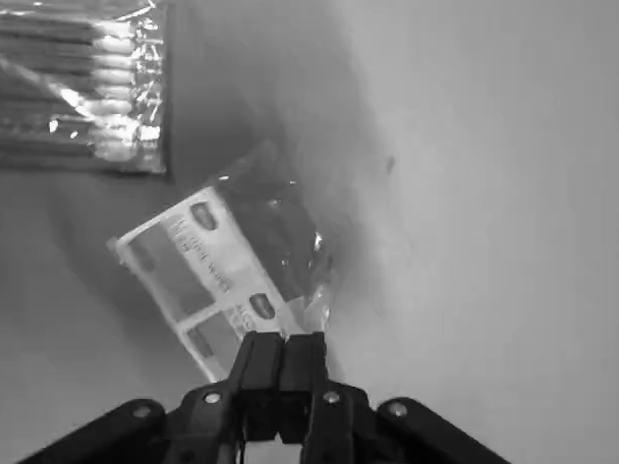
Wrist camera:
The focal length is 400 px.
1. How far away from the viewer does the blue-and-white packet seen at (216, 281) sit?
Depth: 6.2 in.
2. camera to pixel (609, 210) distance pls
It's roughly 7.3 in from the lens.
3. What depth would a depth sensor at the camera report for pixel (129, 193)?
Maybe 6.6 in.
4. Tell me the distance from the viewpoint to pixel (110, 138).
Estimated at 6.4 in.
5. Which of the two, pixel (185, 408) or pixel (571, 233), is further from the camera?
Pixel (571, 233) is the farther one.
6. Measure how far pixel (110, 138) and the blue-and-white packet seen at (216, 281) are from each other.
The distance is about 2.9 in.
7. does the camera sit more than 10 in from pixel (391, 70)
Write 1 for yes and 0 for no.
0
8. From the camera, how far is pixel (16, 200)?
Somewhere near 6.5 in.
